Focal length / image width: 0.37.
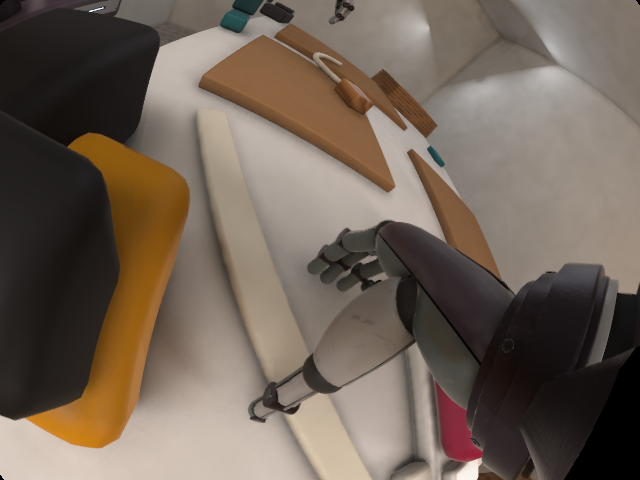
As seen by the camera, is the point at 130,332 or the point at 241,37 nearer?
the point at 130,332

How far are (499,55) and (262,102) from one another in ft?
11.858

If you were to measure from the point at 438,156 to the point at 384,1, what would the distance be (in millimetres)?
2345

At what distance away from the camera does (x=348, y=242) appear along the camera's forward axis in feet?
0.552

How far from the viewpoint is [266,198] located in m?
0.262

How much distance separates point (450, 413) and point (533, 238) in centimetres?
194.7

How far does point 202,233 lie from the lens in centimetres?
19.2

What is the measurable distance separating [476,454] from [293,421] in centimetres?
19.9

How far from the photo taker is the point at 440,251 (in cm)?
8.2

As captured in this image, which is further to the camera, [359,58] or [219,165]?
[359,58]

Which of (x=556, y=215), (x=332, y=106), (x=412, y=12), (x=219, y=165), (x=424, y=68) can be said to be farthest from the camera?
(x=424, y=68)

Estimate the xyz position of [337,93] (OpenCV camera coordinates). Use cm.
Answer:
(5.1, -42.7, 60.6)

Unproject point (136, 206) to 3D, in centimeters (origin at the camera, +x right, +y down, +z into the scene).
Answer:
(-7.0, -1.3, 7.2)

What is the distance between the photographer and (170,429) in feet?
0.327

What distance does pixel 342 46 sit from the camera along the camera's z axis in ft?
7.484

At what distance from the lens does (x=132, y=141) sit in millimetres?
178

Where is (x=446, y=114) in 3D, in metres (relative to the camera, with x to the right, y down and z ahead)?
(1.614, -1.602, 2.466)

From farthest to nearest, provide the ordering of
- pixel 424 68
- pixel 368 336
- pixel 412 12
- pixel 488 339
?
pixel 424 68 → pixel 412 12 → pixel 368 336 → pixel 488 339

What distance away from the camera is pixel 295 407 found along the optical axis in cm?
11.1

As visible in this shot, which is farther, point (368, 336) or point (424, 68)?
point (424, 68)

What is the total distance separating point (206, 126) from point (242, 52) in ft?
1.045

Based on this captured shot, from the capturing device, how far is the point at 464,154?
2131mm

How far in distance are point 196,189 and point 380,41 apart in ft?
10.703
